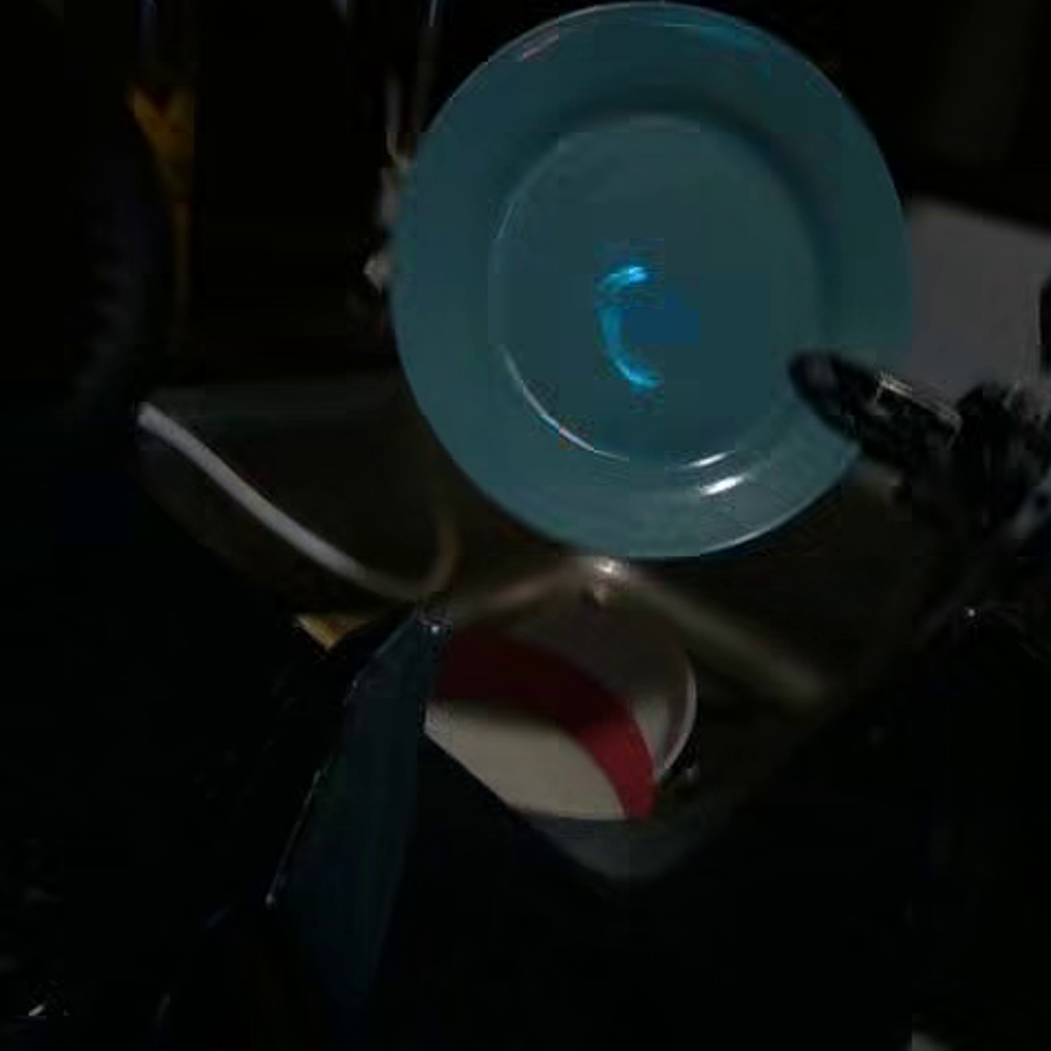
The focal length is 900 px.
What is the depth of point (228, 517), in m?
0.495
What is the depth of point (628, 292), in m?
0.358
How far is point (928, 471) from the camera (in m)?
0.354
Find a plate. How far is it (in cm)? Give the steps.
Location: (652, 206)
Edge pixels: (528, 523), (767, 35)
Span in the image = sqrt((767 - 528)^2 + (523 - 35)^2) = 543 px
Actual span ≈ 20.2 cm
Distance from the camera = focal length * actual span / span in the image = 900 * 20.2 / 543 = 33.5 cm
